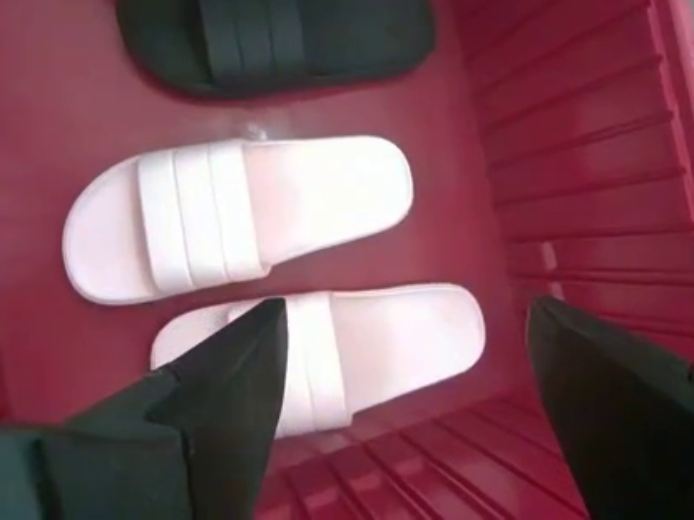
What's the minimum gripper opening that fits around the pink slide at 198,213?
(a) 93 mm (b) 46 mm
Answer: a
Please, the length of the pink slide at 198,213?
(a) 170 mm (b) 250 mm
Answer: b
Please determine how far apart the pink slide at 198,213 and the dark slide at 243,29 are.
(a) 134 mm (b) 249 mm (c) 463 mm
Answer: a
